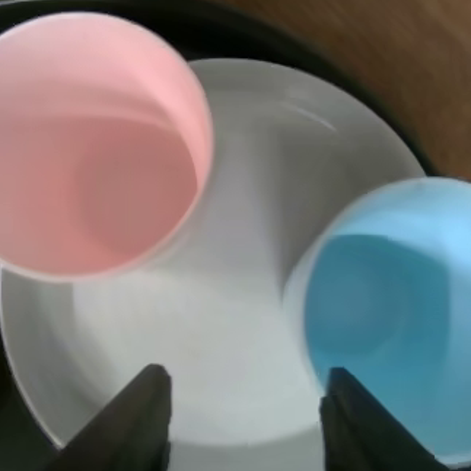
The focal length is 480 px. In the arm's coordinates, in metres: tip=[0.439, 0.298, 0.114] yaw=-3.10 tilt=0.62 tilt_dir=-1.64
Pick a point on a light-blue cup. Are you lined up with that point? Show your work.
Light-blue cup: at (391, 309)
Where the gripper would land, going straight down: (224, 344)
Gap right in the picture ≈ 0.073 m
Gap up in the picture ≈ 0.014 m
Picture right, in the arm's axes = (cos(yaw), sin(yaw)) = (cos(-3.10), sin(-3.10)) = (-0.999, -0.042)
Picture up, in the arm's axes = (-sin(yaw), cos(yaw)) = (0.042, -0.999)
Move = gap right × picture right + gap up × picture up = 0.073 × (-0.999, -0.042) + 0.014 × (0.042, -0.999) = (-0.072, -0.017) m
New position = tip + move = (0.439, 0.298) + (-0.072, -0.017) = (0.367, 0.281) m
Distance to move = √((-0.072)² + (-0.017)²) = 0.074 m
Lined up (within 0.02 m)? 0.074 ≥ 0.02, so no
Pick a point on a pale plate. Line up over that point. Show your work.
Pale plate: at (184, 314)
Where the gripper would land, going straight down: (224, 344)
Gap right in the picture ≈ -0.017 m
Gap up in the picture ≈ 0.013 m
Picture right, in the arm's axes = (cos(yaw), sin(yaw)) = (cos(-3.10), sin(-3.10)) = (-0.999, -0.042)
Picture up, in the arm's axes = (-sin(yaw), cos(yaw)) = (0.042, -0.999)
Move = gap right × picture right + gap up × picture up = -0.017 × (-0.999, -0.042) + 0.013 × (0.042, -0.999) = (0.018, -0.012) m
New position = tip + move = (0.439, 0.298) + (0.018, -0.012) = (0.457, 0.286) m
Distance to move = √(0.018² + (-0.012)²) = 0.022 m
Already lined up (within 0.02 m)? 0.022 ≥ 0.02, so no
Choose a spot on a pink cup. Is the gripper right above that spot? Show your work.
Pink cup: at (99, 73)
Where the gripper would land, going straight down: (224, 344)
Gap right in the picture ≈ -0.043 m
Gap up in the picture ≈ 0.091 m
Picture right, in the arm's axes = (cos(yaw), sin(yaw)) = (cos(-3.10), sin(-3.10)) = (-0.999, -0.042)
Picture up, in the arm's axes = (-sin(yaw), cos(yaw)) = (0.042, -0.999)
Move = gap right × picture right + gap up × picture up = -0.043 × (-0.999, -0.042) + 0.091 × (0.042, -0.999) = (0.047, -0.089) m
New position = tip + move = (0.439, 0.298) + (0.047, -0.089) = (0.486, 0.209) m
Distance to move = √(0.047² + (-0.089)²) = 0.101 m
Lined up (within 0.02 m)? 0.101 ≥ 0.02, so no
